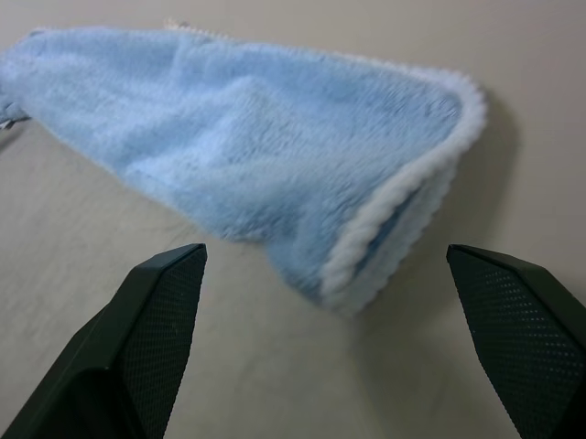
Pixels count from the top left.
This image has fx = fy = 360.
**Question:** What's the distance to point 61,122 from the camera position?
[A] 4.9 inches [B] 8.0 inches
**Answer:** B

**Question:** What's the distance to point 504,307 from the camera position?
[A] 3.0 inches [B] 2.0 inches [C] 0.8 inches [D] 1.3 inches
**Answer:** A

**Question:** What's the distance to point 319,326 from the camera position?
[A] 4.8 inches [B] 2.8 inches
**Answer:** A

**Question:** What's the distance to point 412,407 from the camera position?
[A] 4.1 inches [B] 8.2 inches [C] 1.0 inches [D] 2.0 inches
**Answer:** A

**Question:** What's the distance to point 363,326 from the camera position?
[A] 4.6 inches [B] 2.8 inches [C] 7.6 inches [D] 1.7 inches
**Answer:** A

**Question:** What's the distance to point 281,64 from the camera position?
[A] 6.4 inches [B] 3.6 inches [C] 11.5 inches
**Answer:** A

**Question:** camera to point 76,213 distance pls
[A] 12.9 inches [B] 5.2 inches [C] 3.3 inches [D] 8.2 inches
**Answer:** D

**Question:** how far is point 363,326 from point 412,407 in real life
[A] 2.1 inches [B] 1.0 inches
**Answer:** B

